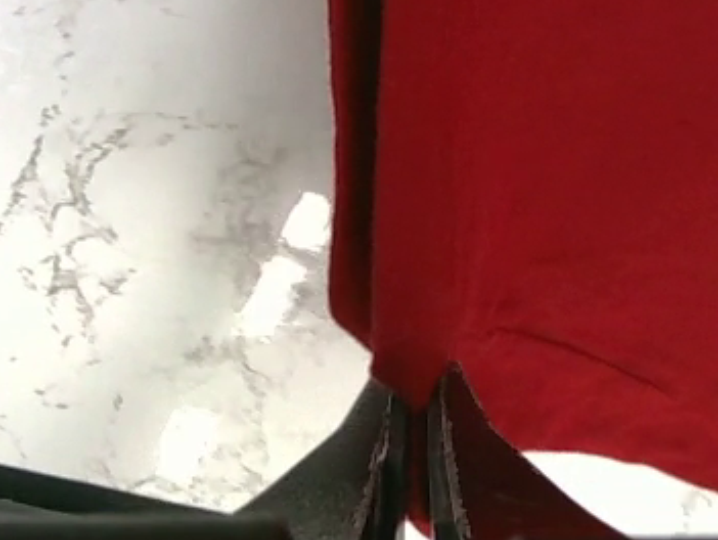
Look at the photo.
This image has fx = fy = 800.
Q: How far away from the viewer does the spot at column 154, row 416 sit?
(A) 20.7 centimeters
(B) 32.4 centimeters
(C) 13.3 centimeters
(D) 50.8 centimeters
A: A
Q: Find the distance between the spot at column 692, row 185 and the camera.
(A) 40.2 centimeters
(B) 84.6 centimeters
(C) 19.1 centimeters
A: C
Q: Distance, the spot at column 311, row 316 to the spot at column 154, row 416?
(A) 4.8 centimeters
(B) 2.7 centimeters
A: A
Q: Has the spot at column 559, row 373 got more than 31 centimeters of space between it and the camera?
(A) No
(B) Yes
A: A
